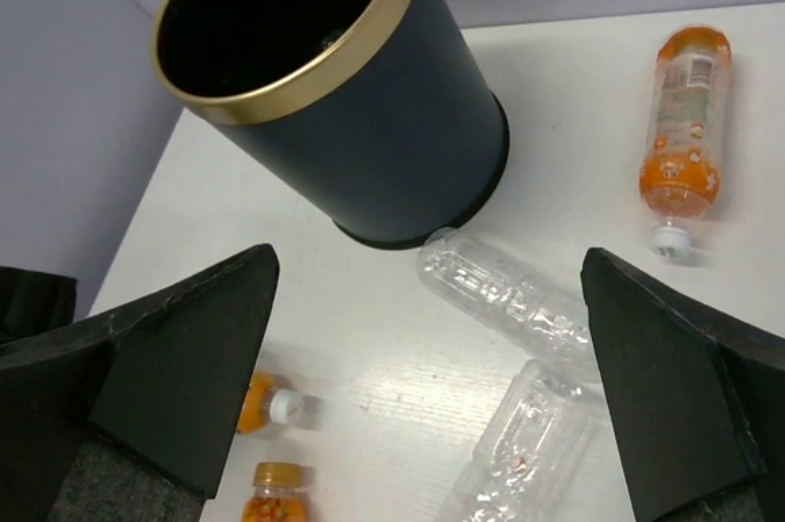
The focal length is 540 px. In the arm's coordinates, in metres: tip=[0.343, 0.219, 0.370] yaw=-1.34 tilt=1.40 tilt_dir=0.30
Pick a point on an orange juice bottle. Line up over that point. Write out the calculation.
Orange juice bottle: at (682, 178)
Spot straight below the gripper: (604, 413)
Error right in the picture ≈ 0.093 m
Error up in the picture ≈ 0.165 m
Picture right, in the arm's axes = (cos(yaw), sin(yaw)) = (cos(-1.34), sin(-1.34)) = (0.229, -0.973)
Picture up, in the arm's axes = (-sin(yaw), cos(yaw)) = (0.973, 0.229)
Move = error right × picture right + error up × picture up = 0.093 × (0.229, -0.973) + 0.165 × (0.973, 0.229) = (0.182, -0.053) m
Target = tip + move = (0.343, 0.219) + (0.182, -0.053) = (0.525, 0.166) m
Length of the move = √(0.182² + (-0.053)²) = 0.190 m
Lined up to begin with (within 0.02 m)? 0.190 ≥ 0.02, so no
